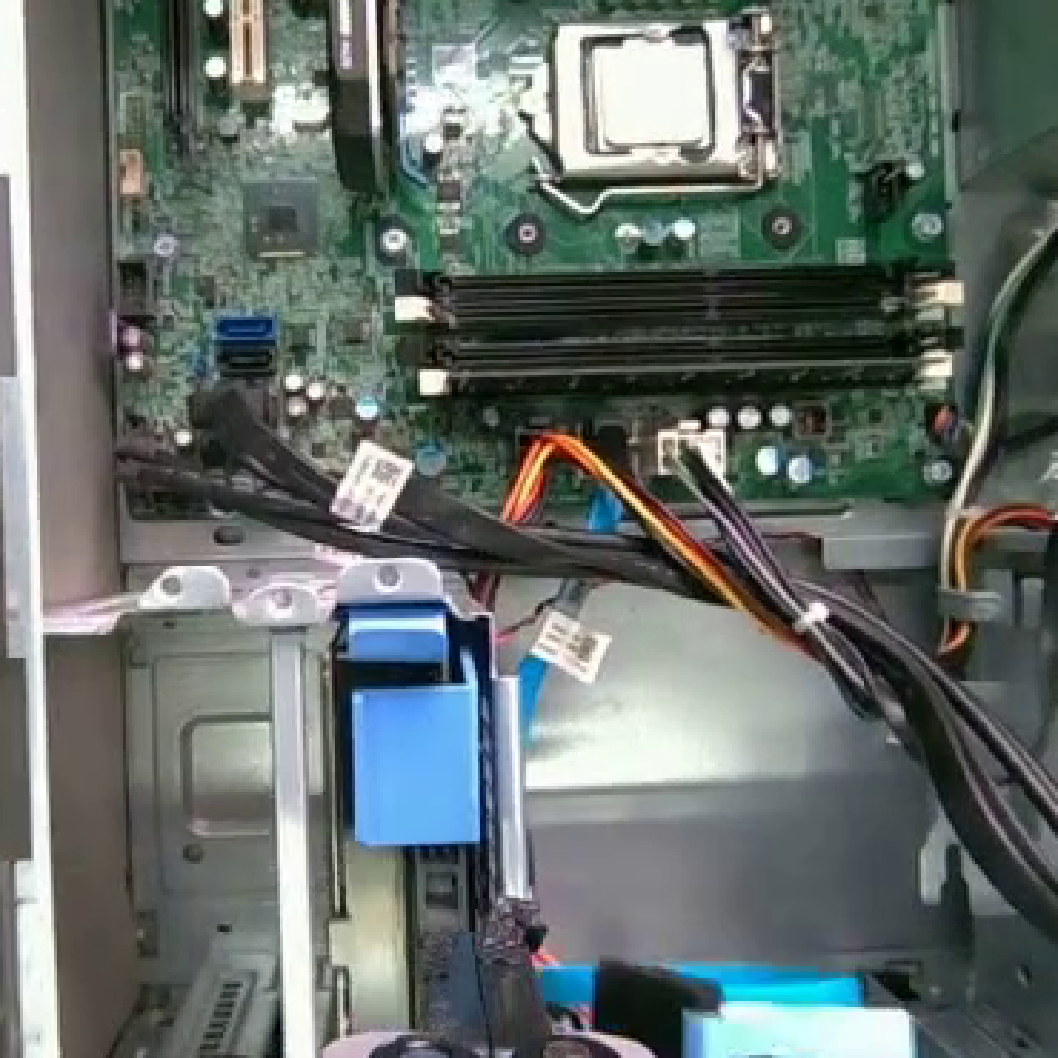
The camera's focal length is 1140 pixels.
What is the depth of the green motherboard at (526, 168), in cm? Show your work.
True size: about 24.2 cm
Edge pixels: (118, 168), (945, 168)
Size in the image = 945 - 118 = 827 px
Depth = focal length * true size / size in the image = 1140 * 24.2 / 827 = 33.4 cm
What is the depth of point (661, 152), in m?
0.325
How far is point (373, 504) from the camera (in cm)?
26.0
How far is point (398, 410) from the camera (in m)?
0.327
